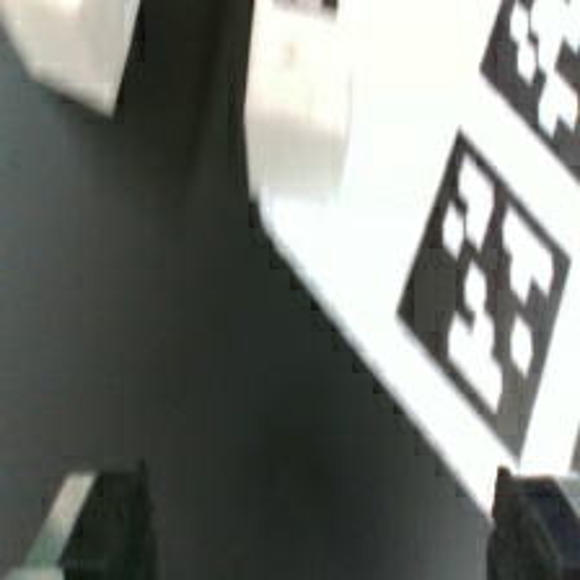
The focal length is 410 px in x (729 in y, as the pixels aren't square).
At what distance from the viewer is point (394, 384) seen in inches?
5.38

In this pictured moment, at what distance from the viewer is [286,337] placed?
137 millimetres

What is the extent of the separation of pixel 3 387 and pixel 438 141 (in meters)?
0.154

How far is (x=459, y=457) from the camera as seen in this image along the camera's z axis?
134 mm

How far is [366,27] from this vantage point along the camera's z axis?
15.6 centimetres

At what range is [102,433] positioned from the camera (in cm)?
12.9

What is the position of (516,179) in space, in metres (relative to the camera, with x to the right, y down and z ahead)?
(0.081, -0.022, 0.149)

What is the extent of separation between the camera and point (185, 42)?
0.151m

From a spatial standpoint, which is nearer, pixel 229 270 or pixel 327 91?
pixel 327 91

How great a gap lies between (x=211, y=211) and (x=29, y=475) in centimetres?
7.3

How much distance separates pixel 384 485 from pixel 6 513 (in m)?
0.117

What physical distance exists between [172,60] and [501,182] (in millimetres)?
122

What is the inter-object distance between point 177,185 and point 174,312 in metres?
0.026

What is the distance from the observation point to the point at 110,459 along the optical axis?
12.8cm

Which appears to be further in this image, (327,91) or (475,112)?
(475,112)

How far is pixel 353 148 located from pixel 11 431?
12.4 cm

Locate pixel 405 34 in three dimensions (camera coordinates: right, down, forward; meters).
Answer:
(0.042, -0.054, 0.156)

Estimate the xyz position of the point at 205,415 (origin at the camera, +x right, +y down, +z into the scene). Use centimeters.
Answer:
(-2.8, 2.4, 13.2)

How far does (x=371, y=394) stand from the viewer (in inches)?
5.34

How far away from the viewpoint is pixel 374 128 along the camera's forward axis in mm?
150
